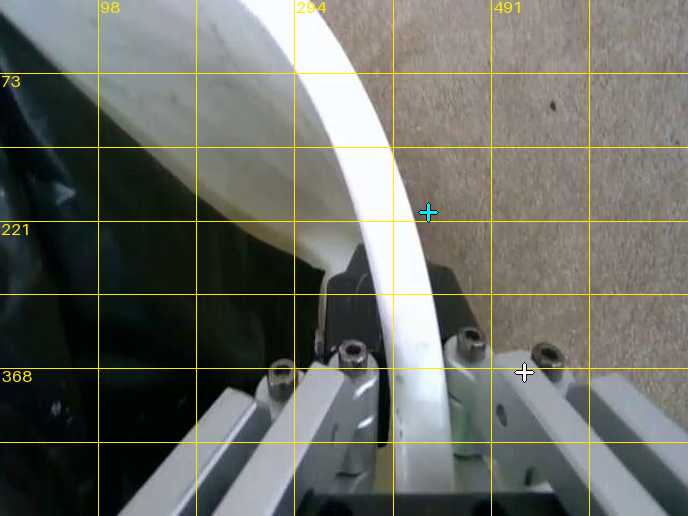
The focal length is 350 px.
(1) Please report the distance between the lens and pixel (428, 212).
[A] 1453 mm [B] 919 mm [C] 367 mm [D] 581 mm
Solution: C
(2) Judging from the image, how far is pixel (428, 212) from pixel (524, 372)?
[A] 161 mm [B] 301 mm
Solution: B
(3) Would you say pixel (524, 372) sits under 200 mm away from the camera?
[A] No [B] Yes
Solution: B
